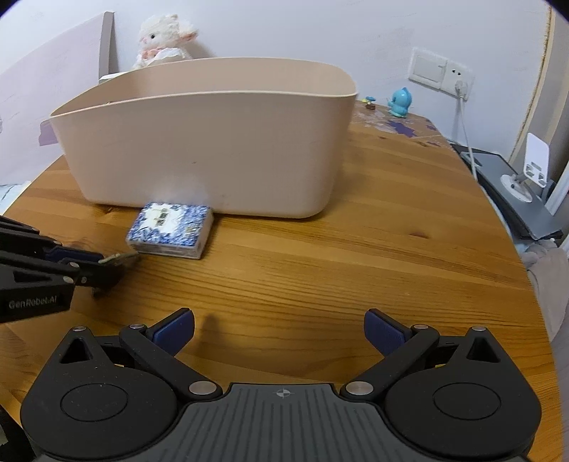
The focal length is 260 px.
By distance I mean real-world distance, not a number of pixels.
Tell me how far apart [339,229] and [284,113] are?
0.117 m

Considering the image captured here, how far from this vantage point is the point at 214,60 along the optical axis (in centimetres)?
27.3

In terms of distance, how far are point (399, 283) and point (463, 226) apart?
137 millimetres

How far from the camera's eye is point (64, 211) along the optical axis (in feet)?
0.765

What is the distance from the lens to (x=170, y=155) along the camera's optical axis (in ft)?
0.570

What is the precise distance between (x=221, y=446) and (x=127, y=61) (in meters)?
0.837

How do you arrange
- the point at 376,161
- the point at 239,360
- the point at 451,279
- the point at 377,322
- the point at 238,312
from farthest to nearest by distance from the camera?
1. the point at 376,161
2. the point at 451,279
3. the point at 238,312
4. the point at 239,360
5. the point at 377,322

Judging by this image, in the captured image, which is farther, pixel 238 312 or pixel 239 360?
pixel 238 312

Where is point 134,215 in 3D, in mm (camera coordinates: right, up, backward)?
(-147, 34, -231)

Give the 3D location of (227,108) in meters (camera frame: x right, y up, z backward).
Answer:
(-0.035, 0.087, -0.145)

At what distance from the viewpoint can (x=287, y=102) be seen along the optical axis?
0.468 feet

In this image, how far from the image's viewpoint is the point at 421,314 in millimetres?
176

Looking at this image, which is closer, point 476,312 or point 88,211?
point 476,312

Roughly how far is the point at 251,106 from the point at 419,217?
8.06 inches

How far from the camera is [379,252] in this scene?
0.217 m

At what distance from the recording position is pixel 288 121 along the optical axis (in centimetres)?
15.3

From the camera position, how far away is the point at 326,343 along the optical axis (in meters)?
0.161

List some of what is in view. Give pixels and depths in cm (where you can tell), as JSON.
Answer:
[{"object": "white stand", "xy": [526, 178]}, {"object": "cable", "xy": [462, 117]}, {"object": "blue figurine", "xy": [400, 103], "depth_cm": 46.7}, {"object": "white plush lamb", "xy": [162, 39], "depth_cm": 38.6}]
